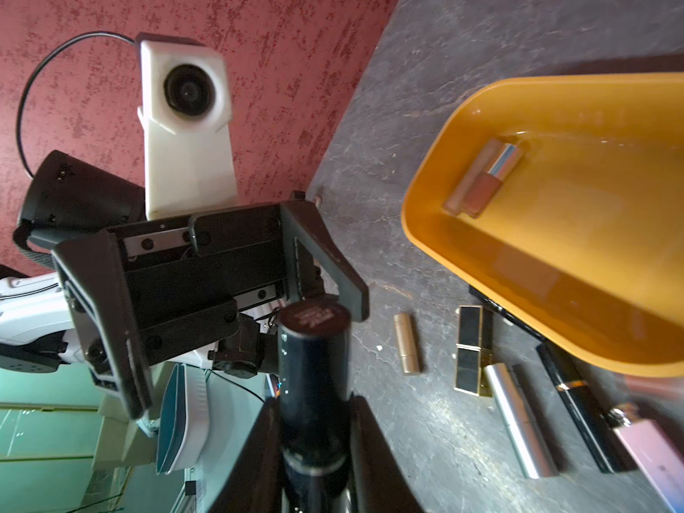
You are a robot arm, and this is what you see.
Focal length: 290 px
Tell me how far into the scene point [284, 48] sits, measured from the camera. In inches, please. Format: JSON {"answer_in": 23.4}
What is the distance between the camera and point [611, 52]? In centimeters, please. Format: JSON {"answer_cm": 28.4}
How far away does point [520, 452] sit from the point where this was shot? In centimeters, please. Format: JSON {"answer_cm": 23.5}
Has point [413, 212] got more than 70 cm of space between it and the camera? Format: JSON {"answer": false}
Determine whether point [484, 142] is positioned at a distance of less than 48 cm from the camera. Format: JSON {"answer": true}
